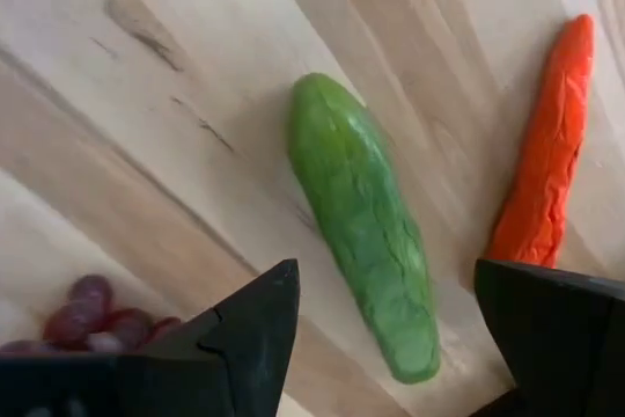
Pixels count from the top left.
<question>If you cropped rows off the bottom of the photo one at a time, which of the green cucumber or the orange-red pepper near (x=545, y=162) would disappear first?
Options: the green cucumber | the orange-red pepper</question>
<answer>the green cucumber</answer>
<question>If paper is unrolled rightward across the image from beyond both, which of the green cucumber or the orange-red pepper near (x=545, y=162) vanishes under it second?
Options: the green cucumber | the orange-red pepper</question>
<answer>the orange-red pepper</answer>
<question>If the robot clears objects from left to right in the image, which does it pick first, the green cucumber or the orange-red pepper near (x=545, y=162)?
Options: the green cucumber | the orange-red pepper</question>
<answer>the green cucumber</answer>
